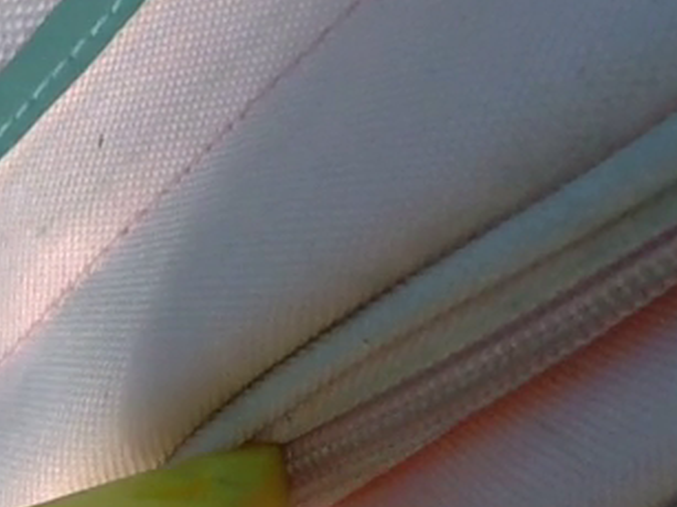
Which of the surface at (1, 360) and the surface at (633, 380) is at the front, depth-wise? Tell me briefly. Should be the surface at (633, 380).
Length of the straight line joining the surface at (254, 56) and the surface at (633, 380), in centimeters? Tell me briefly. Close to 5.2 cm.
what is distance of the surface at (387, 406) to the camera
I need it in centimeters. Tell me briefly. It's roughly 9.3 cm from the lens.
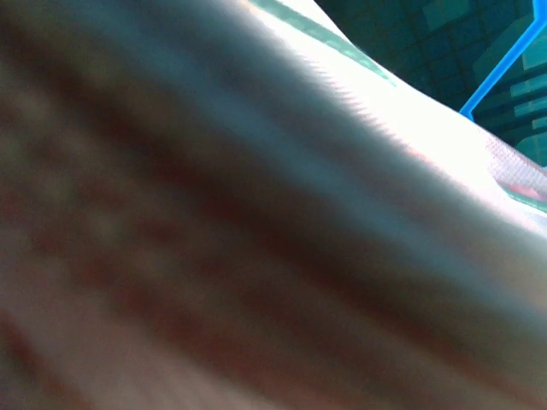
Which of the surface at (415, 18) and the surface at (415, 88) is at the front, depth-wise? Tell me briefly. Should be the surface at (415, 18).
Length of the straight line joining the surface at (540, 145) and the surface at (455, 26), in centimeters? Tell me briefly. Close to 29.1 cm.
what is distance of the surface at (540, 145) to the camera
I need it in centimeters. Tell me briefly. It's roughly 55.5 cm from the lens.
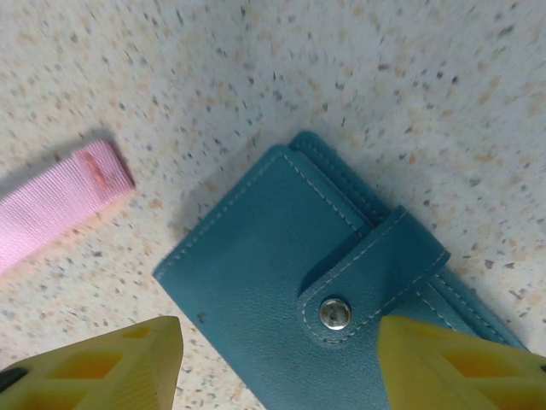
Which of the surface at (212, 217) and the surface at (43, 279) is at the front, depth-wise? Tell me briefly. Should be the surface at (212, 217).
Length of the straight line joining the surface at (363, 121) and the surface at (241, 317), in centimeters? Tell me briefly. Close to 7.9 cm.
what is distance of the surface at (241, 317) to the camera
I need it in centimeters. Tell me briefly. It's roughly 11.6 cm from the lens.
